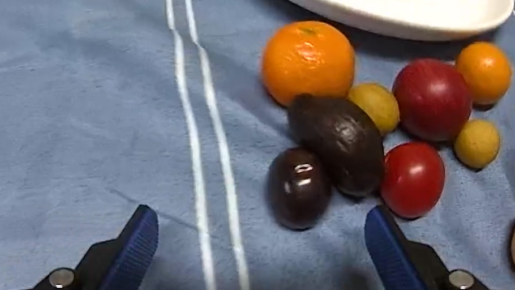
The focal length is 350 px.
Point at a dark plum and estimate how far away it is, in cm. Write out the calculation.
Location: (299, 187)
Edges: (278, 155), (315, 223)
Apparent size = sqrt((315 - 278)**2 + (223 - 155)**2) = 77 px
True size ~ 3.0 cm
Distance = focal length * true size / apparent size = 350 * 3.0 / 77 = 13.6 cm
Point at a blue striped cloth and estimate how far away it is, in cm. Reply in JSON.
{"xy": [34, 98], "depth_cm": 16.8}
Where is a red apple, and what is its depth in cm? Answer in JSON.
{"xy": [432, 99], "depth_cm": 14.6}
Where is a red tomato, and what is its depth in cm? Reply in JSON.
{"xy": [412, 179], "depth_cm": 12.9}
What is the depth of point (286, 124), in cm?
16.5
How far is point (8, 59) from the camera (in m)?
0.18
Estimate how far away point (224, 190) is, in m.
0.14
